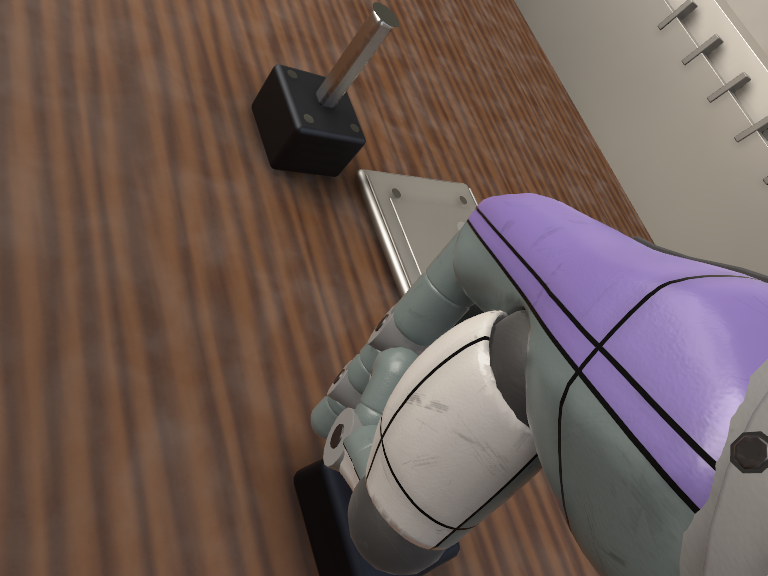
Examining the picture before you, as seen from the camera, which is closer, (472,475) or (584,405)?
(584,405)

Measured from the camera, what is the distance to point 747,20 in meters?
1.560

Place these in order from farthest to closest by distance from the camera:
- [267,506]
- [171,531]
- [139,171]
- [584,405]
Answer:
[139,171] → [267,506] → [171,531] → [584,405]

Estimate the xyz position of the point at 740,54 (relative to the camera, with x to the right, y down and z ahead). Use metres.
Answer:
(0.782, -0.512, 1.156)

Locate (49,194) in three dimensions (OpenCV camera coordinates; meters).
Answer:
(-0.229, -0.064, 0.360)

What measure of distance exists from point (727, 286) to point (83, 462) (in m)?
0.331

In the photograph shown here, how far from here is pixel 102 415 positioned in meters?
0.316

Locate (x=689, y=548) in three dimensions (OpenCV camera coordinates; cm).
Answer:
(3.1, 2.6, 5.4)

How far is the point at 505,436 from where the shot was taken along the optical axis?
8.7 centimetres

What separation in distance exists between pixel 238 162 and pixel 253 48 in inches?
6.71

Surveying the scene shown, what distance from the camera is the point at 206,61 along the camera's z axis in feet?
1.686

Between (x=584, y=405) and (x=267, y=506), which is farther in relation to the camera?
(x=267, y=506)

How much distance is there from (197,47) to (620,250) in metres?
0.535

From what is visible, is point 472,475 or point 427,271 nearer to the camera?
point 472,475

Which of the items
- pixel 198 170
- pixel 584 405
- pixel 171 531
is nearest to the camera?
pixel 584 405

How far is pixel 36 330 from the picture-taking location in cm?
31.6

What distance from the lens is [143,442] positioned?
32.2 centimetres

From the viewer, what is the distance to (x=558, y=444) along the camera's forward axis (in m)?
0.072

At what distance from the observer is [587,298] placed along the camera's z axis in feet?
0.251

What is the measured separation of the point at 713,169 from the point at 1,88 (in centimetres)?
128.4

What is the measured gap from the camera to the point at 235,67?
1.755 ft

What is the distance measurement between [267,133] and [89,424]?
0.975 feet

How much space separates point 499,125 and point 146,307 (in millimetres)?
656
